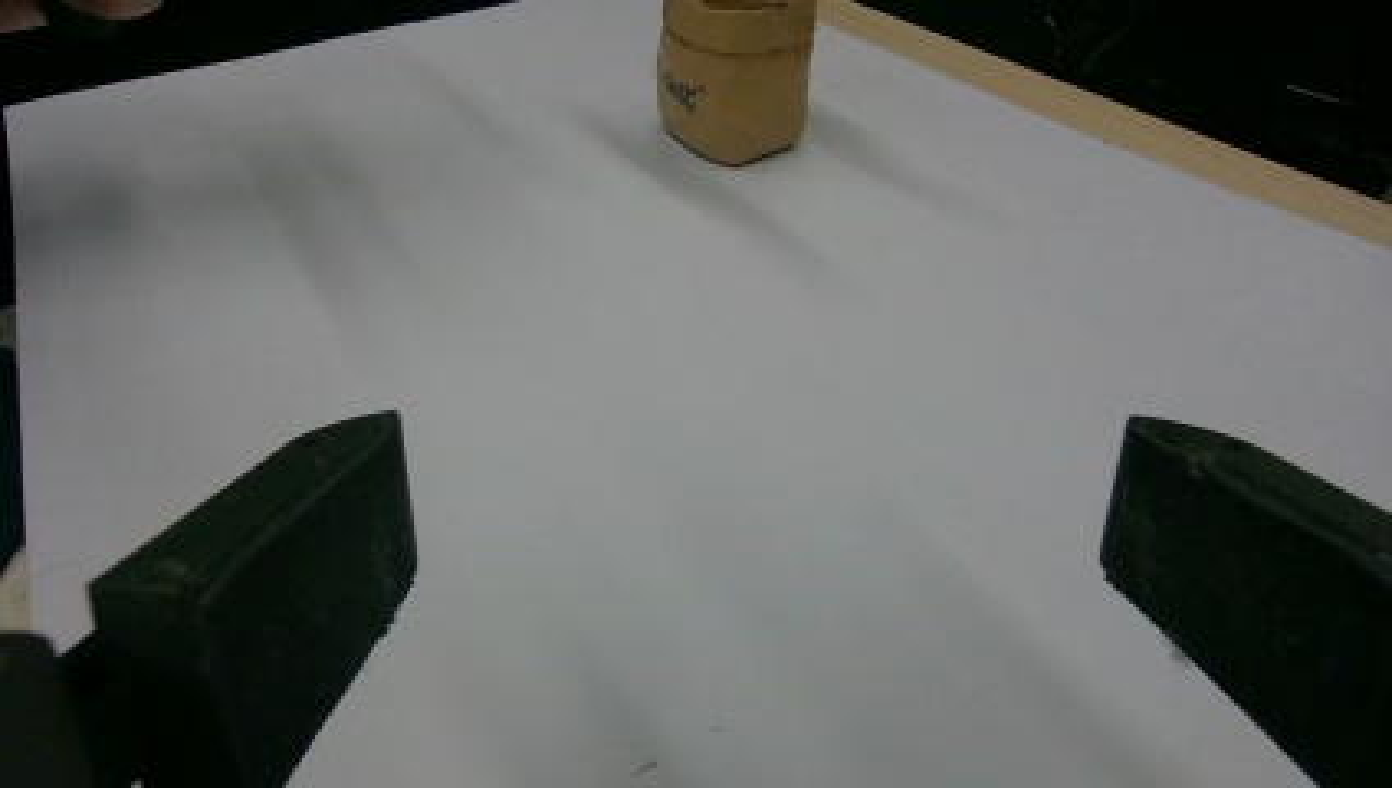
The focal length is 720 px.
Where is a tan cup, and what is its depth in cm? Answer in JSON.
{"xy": [737, 41], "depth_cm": 31.8}
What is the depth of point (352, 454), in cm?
7.8
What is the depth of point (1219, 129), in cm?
151.1
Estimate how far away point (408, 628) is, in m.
0.193
